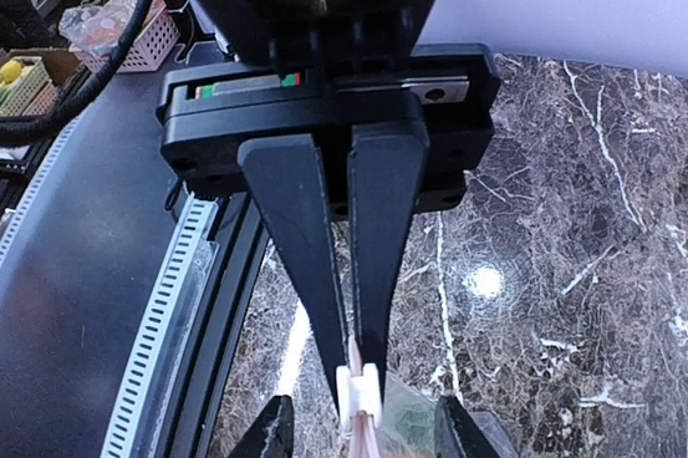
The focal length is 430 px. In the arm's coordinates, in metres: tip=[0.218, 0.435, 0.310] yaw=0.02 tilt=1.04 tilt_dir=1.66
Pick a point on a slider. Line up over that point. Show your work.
Slider: pixel (358, 388)
Going straight down, the gripper lands at: (365, 415)
Gap right in the picture ≈ -0.001 m
Gap up in the picture ≈ 0.007 m
Picture right, in the arm's axes = (cos(yaw), sin(yaw)) = (cos(0.02), sin(0.02)) = (1.000, 0.020)
Picture up, in the arm's axes = (-sin(yaw), cos(yaw)) = (-0.020, 1.000)
Move = gap right × picture right + gap up × picture up = -0.001 × (1.000, 0.020) + 0.007 × (-0.020, 1.000) = (-0.001, 0.007) m
Goal = tip + move = (0.218, 0.435) + (-0.001, 0.007) = (0.217, 0.442) m
Length of the move = √((-0.001)² + 0.007²) = 0.007 m
Lined up already (within 0.02 m)? 0.007 < 0.02, so yes
